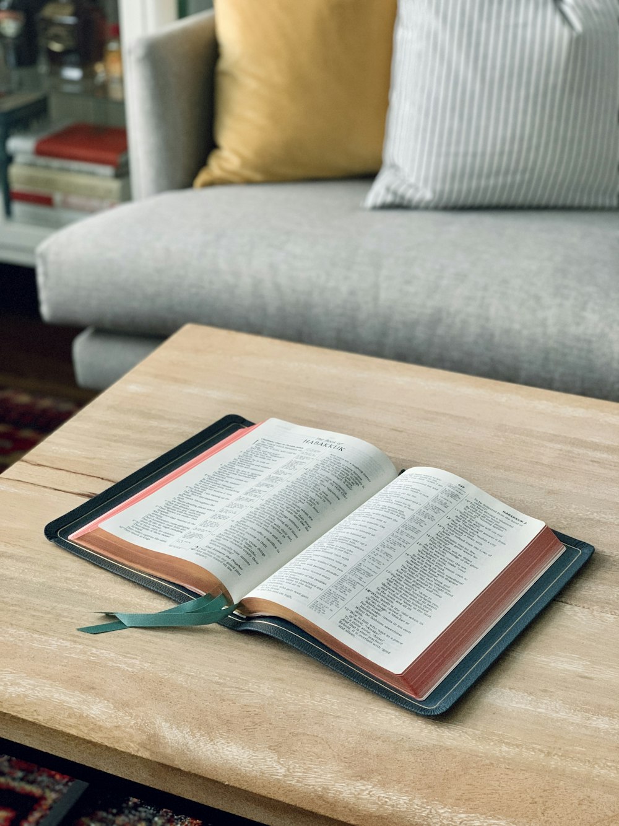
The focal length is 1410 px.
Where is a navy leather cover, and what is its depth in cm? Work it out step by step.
Pixel: (289, 629)
Endpoints: (58, 518), (507, 642)
Apparent span = √((507 − 58)² + (642 − 518)²) = 466 px
Actual span ≈ 35.6 cm
Distance from the camera = focal length × actual span ÷ apparent span = 1410 × 35.6 ÷ 466 = 107.7 cm
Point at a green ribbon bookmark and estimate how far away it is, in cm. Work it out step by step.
Pixel: (170, 615)
Endpoints: (78, 629), (236, 605)
Apparent span = √((236 − 78)² + (629 − 605)²) = 160 px
Actual span ≈ 11.8 cm
Distance from the camera = focal length × actual span ÷ apparent span = 1410 × 11.8 ÷ 160 = 104.0 cm
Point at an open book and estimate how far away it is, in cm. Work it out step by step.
Pixel: (332, 549)
Endpoints: (51, 525), (571, 574)
Apparent span = √((571 − 51)² + (574 − 525)²) = 522 px
Actual span ≈ 40.8 cm
Distance from the camera = focal length × actual span ÷ apparent span = 1410 × 40.8 ÷ 522 = 110.2 cm
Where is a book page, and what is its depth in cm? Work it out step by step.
Pixel: (257, 500)
Endpoints: (113, 535), (388, 458)
Apparent span = √((388 − 113)² + (535 − 458)²) = 286 px
Actual span ≈ 23.3 cm
Distance from the camera = focal length × actual span ÷ apparent span = 1410 × 23.3 ÷ 286 = 114.9 cm
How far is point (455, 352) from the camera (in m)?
1.703
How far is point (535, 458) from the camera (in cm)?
127.0
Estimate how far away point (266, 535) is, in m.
1.103
